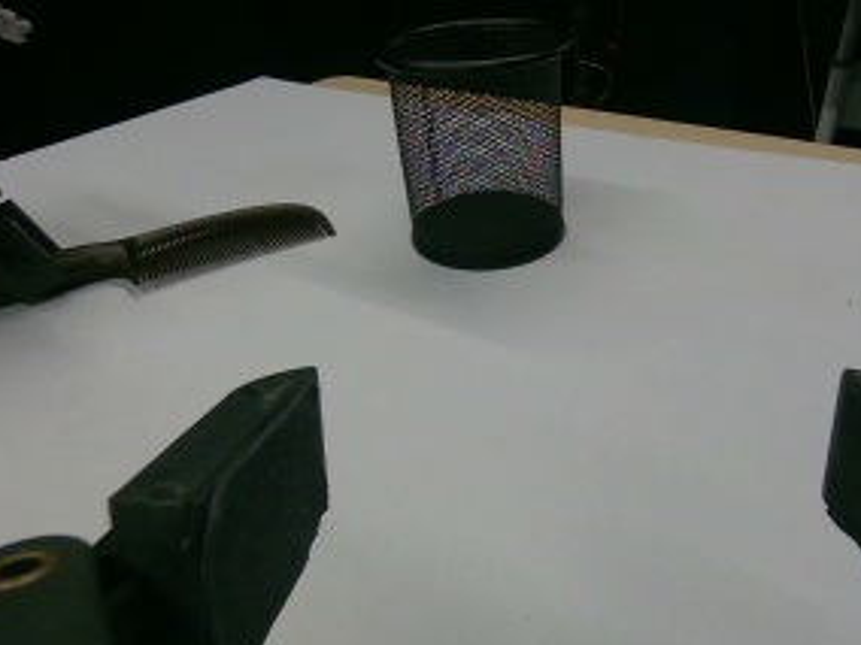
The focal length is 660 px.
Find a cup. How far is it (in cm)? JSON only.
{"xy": [477, 68], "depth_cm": 26.6}
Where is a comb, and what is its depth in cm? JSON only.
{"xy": [225, 237], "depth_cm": 35.5}
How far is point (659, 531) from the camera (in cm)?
20.1
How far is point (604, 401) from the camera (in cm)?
24.8
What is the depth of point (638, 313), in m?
0.293
